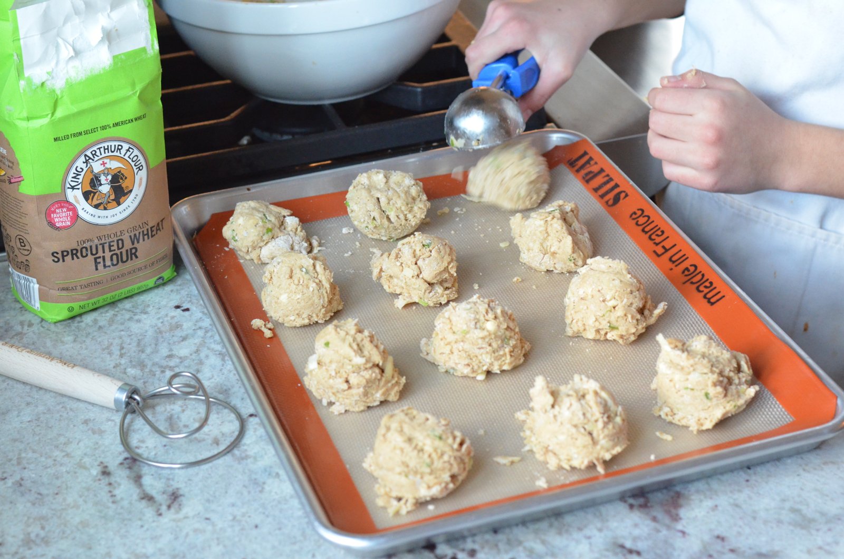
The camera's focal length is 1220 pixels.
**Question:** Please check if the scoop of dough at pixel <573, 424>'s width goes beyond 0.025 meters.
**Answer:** Yep.

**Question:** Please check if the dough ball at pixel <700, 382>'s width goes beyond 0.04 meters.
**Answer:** Yep.

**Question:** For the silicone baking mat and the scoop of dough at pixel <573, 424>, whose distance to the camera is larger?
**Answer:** Looking at the silicone baking mat and the scoop of dough at pixel <573, 424>, the one further back is the silicone baking mat.

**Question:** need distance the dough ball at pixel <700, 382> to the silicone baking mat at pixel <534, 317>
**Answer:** The dough ball at pixel <700, 382> and the silicone baking mat at pixel <534, 317> sit about 0.132 meters from each other.

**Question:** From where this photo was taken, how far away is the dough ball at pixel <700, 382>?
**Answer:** The camera sees the dough ball at pixel <700, 382> at a depth of 0.688 meters.

